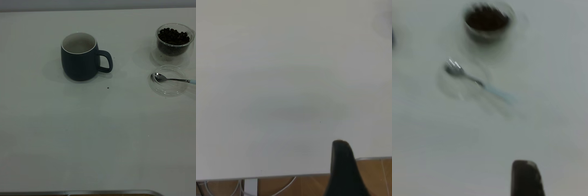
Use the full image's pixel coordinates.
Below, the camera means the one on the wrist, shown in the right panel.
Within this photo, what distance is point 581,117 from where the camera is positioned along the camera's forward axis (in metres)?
0.59

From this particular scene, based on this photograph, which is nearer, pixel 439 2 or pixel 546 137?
pixel 546 137

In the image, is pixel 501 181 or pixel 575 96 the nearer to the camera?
pixel 501 181

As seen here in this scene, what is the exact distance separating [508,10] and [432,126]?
22.9 centimetres

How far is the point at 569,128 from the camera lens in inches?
22.59

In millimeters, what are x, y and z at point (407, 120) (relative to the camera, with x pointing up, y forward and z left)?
(-34, 552, 123)

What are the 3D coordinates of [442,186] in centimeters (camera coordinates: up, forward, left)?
(-11.8, 50.4, 6.3)

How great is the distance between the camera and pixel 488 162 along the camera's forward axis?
20.88 inches

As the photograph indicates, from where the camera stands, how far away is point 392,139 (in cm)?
53.3

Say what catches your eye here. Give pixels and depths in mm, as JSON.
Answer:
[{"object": "spoon", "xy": [471, 79], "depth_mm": 605}]

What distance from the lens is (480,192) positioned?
50.6cm

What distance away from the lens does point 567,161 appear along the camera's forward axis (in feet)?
1.79

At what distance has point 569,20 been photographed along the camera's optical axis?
0.70m

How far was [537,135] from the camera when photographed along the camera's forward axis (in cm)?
56.1

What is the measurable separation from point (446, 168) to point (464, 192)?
1.66 inches

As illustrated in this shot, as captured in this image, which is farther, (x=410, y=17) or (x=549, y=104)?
(x=410, y=17)

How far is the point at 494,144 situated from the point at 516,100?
0.279ft

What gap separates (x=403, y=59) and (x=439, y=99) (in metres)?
0.10
